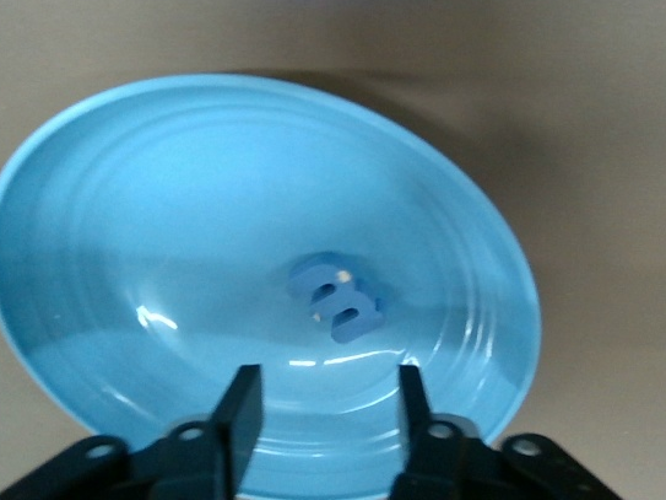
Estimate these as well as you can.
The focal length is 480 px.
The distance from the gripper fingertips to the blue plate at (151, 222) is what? 8.7 cm
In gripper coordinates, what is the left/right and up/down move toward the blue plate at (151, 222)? 6.5 cm to the left; 5.7 cm up
